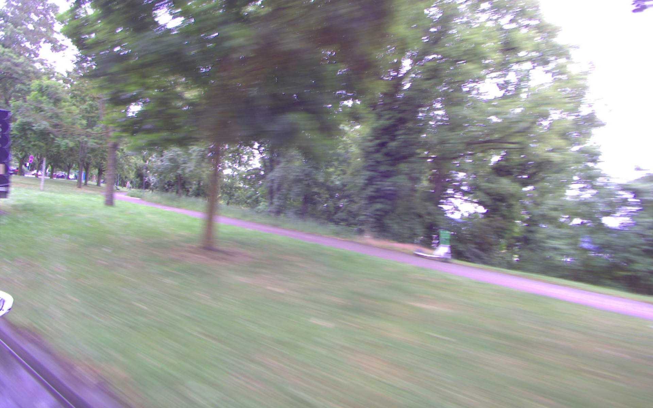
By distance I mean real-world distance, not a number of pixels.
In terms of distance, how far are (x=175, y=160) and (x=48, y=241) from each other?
19896 mm

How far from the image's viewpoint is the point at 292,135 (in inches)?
198

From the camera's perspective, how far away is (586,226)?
1343cm

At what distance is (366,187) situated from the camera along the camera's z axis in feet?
50.3

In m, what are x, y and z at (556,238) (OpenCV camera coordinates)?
(9.16, 0.98, 13.46)

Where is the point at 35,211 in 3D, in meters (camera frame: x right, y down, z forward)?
(-9.18, -0.05, 10.54)

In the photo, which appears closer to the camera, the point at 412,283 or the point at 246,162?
the point at 412,283

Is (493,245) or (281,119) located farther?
(493,245)

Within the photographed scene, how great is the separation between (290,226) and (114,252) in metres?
11.6

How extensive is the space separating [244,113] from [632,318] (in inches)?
308

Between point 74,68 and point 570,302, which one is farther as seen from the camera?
point 570,302

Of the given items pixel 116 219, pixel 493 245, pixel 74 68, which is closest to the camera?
pixel 74 68

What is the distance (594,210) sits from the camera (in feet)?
43.2

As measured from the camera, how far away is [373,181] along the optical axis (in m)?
14.7

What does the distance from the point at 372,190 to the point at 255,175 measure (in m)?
13.0

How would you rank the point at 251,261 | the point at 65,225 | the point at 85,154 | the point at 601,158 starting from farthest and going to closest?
the point at 85,154 → the point at 601,158 → the point at 65,225 → the point at 251,261

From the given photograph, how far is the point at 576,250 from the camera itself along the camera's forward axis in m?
13.6

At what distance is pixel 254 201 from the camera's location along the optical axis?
46058mm

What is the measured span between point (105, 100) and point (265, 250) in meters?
4.32

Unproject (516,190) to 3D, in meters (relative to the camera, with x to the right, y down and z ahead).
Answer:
(10.27, -1.20, 18.30)

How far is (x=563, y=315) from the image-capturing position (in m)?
5.48

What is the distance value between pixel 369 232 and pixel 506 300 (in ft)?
30.4

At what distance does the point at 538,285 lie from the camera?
9.30 m
